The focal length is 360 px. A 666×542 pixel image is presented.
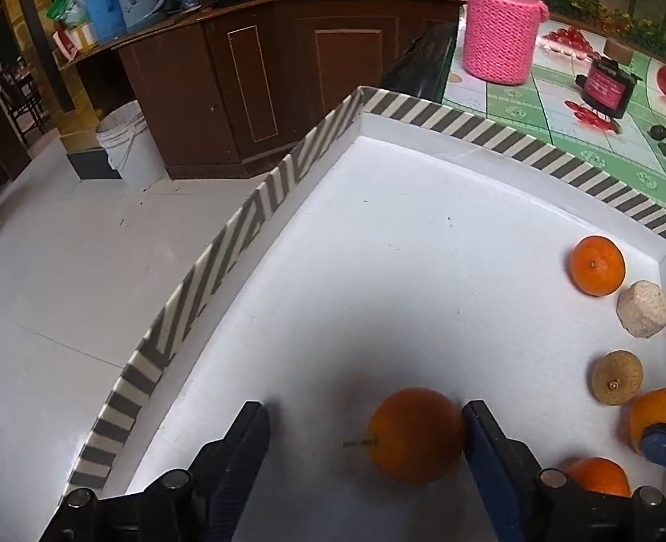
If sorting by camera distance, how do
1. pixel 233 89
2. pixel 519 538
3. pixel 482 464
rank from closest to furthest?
pixel 519 538 → pixel 482 464 → pixel 233 89

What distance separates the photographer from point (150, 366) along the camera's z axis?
0.107m

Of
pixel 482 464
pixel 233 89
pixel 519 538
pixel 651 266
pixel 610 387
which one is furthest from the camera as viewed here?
pixel 233 89

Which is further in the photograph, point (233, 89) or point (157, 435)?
point (233, 89)

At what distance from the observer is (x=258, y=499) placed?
0.107 m

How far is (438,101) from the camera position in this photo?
276mm

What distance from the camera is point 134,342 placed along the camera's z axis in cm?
106.0

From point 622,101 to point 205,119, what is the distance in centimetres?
133.7

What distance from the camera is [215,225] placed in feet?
4.346

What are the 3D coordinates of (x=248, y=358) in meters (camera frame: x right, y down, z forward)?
(-0.034, 0.034, 0.137)

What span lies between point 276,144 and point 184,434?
1460 mm

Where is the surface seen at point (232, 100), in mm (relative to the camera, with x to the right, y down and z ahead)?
(-382, -643, 1205)

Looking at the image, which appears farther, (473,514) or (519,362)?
(519,362)

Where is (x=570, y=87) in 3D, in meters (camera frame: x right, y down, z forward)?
(0.284, -0.240, 0.331)

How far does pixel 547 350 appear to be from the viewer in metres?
0.135

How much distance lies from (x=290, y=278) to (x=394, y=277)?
0.046 meters

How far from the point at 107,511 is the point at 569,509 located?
108mm

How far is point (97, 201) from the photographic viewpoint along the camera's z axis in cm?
158.9

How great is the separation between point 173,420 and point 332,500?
0.068 metres

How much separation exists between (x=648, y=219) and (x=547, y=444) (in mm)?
154

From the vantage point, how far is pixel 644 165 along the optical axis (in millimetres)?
232

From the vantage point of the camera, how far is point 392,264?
163 millimetres

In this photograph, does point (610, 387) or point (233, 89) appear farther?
point (233, 89)
